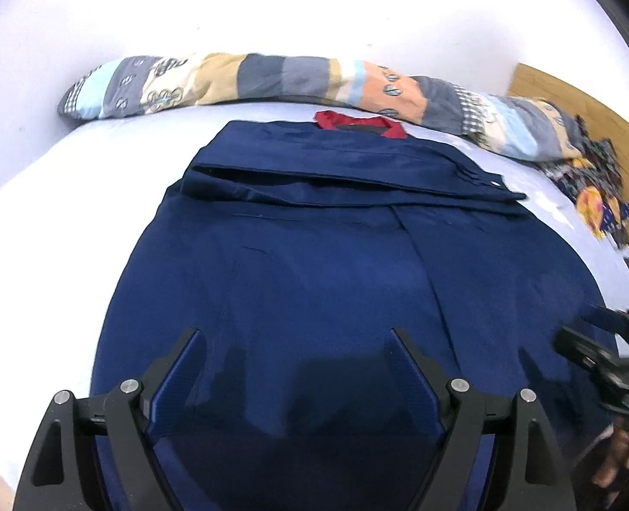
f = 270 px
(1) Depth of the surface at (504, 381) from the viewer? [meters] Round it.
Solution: 0.14 m, roughly.
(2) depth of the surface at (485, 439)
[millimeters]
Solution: It's about 111 mm away.
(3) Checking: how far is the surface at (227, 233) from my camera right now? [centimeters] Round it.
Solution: It's 21 cm away.
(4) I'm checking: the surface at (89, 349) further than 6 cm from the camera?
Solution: yes
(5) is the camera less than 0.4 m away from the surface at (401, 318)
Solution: yes
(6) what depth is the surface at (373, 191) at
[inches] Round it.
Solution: Its depth is about 11 in.
